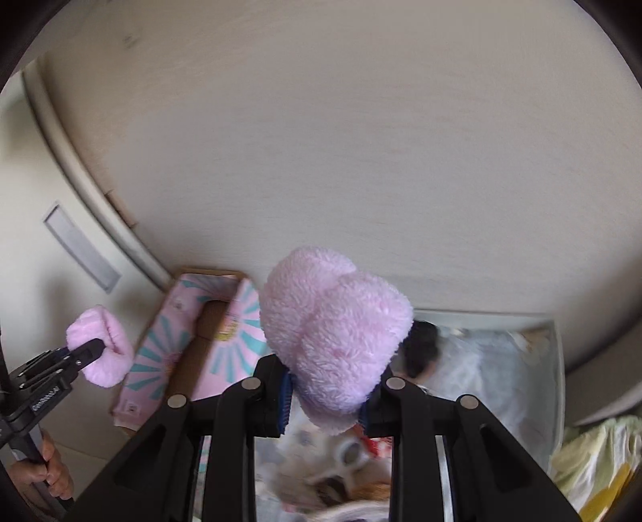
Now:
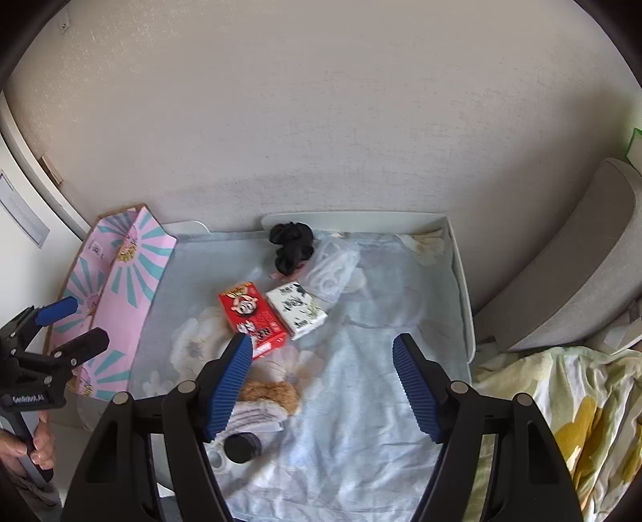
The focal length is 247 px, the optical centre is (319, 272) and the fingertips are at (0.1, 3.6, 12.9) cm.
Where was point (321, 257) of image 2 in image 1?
[445, 359]
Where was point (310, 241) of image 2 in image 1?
[435, 340]
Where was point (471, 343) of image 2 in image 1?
[558, 439]
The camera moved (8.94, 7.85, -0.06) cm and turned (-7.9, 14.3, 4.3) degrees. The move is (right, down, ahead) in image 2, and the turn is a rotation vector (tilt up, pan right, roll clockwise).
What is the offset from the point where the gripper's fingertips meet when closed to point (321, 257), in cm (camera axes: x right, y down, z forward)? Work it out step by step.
Match in image 1: (445, 359)
Lens distortion: too large to triangulate
Depth by eye ≈ 31.1 cm
Right of the camera = (x - centre x) × depth / focal length = (321 - 319) × 31.1 / 247 = 0.3 cm
Down from the camera = (y - centre y) × depth / focal length = (257 - 272) × 31.1 / 247 = -1.9 cm
Offset = (right, down, depth) - fingertips = (0.3, -1.9, 31.1) - (0.1, 3.6, 12.9) = (0.2, -5.5, 18.2) cm
Between the fingers? no
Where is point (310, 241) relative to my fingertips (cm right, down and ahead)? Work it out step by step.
Match in image 1: (435, 340)
Lens distortion: too large to triangulate
Depth by eye ≈ 31.7 cm
Right of the camera = (x - centre x) × depth / focal length = (310 - 319) × 31.7 / 247 = -1.2 cm
Down from the camera = (y - centre y) × depth / focal length = (241 - 272) × 31.7 / 247 = -4.0 cm
Offset = (right, down, depth) - fingertips = (-1.2, -4.0, 31.7) - (0.1, 3.6, 12.9) = (-1.3, -7.6, 18.8) cm
Between the fingers? no
